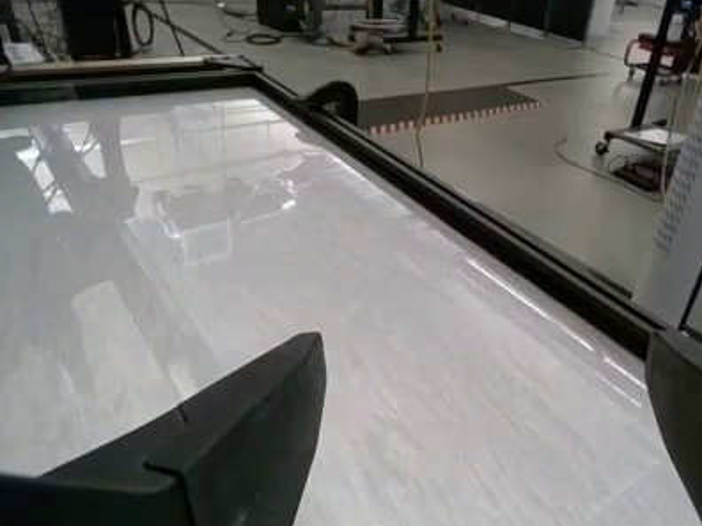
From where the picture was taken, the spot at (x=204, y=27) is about fifteen feet away.
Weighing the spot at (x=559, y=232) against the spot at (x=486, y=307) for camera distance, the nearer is the spot at (x=486, y=307).
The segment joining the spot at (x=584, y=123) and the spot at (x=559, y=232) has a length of six feet.
